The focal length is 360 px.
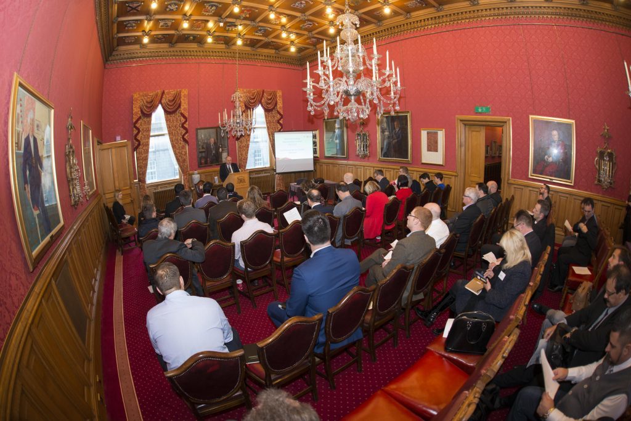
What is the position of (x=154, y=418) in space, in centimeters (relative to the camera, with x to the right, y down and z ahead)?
(-131, 171, 293)

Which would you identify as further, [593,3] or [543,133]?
[543,133]

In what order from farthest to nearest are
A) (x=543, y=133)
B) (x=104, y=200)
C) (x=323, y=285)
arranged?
(x=104, y=200) → (x=543, y=133) → (x=323, y=285)

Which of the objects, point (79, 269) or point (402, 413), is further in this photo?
point (79, 269)

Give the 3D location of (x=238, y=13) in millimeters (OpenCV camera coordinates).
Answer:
(-1795, -4612, 8359)

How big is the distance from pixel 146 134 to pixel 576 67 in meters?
10.7

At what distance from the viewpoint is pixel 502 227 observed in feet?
22.4

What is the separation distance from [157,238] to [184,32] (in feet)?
24.8

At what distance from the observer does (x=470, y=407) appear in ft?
5.07

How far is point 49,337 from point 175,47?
1051cm

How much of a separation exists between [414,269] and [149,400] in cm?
270

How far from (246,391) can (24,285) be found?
157cm

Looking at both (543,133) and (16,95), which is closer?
(16,95)

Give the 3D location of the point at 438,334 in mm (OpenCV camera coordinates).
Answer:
(1331, 1341, 3869)

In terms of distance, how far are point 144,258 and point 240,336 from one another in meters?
1.45

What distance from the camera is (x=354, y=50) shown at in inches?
193

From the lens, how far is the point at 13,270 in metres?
2.03

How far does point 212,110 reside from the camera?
11.8 metres

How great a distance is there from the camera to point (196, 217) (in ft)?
18.3

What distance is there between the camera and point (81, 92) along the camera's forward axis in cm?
541

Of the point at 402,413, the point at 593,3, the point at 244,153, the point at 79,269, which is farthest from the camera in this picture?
the point at 244,153

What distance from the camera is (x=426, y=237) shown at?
12.2 feet

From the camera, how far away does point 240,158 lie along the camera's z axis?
12.5 m
